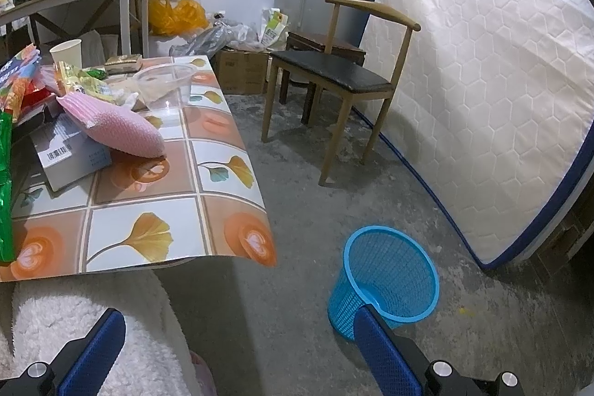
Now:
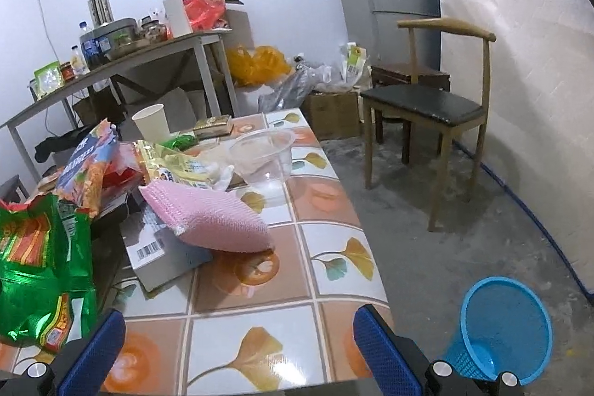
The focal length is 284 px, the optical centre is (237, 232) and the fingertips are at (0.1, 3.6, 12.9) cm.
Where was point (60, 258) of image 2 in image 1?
out of view
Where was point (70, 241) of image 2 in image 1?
out of view
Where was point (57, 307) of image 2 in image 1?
out of view
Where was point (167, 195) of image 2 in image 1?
[81, 100]
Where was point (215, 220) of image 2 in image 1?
[119, 121]
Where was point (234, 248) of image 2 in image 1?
[132, 150]
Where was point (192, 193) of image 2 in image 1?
[102, 103]
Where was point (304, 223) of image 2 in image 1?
[195, 139]
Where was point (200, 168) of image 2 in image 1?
[108, 91]
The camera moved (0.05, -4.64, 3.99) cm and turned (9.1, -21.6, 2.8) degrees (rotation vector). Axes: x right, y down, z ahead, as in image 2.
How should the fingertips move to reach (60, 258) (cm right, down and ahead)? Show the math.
Match in image 1: out of view, so can't triangulate
Estimated depth: about 23.9 cm
Right of the camera: about -17.3 cm
Down from the camera: about 2.5 cm
Offset = (right, down, depth) - fingertips = (-17.3, 2.5, 23.9) - (0.1, 3.6, 12.9) = (-17.4, -1.1, 11.0) cm
Between the fingers? no
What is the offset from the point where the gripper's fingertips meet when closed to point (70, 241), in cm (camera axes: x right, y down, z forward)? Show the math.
Match in image 1: out of view, so can't triangulate
Estimated depth: about 23.0 cm
Right of the camera: about -15.4 cm
Down from the camera: about 0.8 cm
Offset = (right, down, depth) - fingertips = (-15.4, 0.8, 23.0) - (0.1, 3.6, 12.9) = (-15.5, -2.8, 10.1) cm
Between the fingers? no
